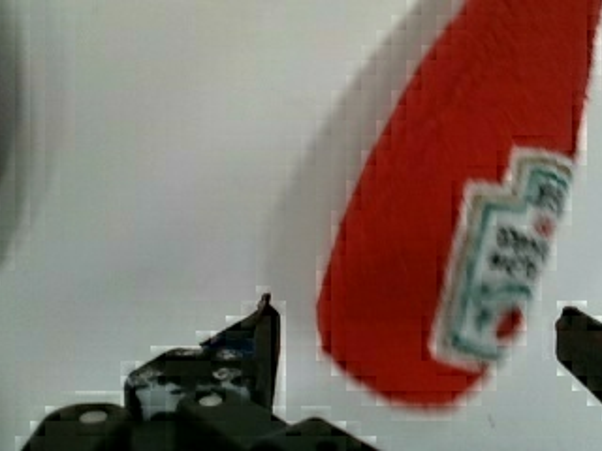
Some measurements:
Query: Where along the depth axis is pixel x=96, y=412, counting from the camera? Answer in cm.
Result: about 9.7 centimetres
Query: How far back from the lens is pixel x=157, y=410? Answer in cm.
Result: about 10.6 centimetres
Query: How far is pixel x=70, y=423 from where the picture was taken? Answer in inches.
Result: about 3.8 inches
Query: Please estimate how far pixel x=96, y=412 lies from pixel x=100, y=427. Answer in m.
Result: about 0.005 metres
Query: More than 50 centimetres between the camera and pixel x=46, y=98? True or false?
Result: false
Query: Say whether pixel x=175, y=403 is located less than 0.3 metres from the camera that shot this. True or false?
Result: true
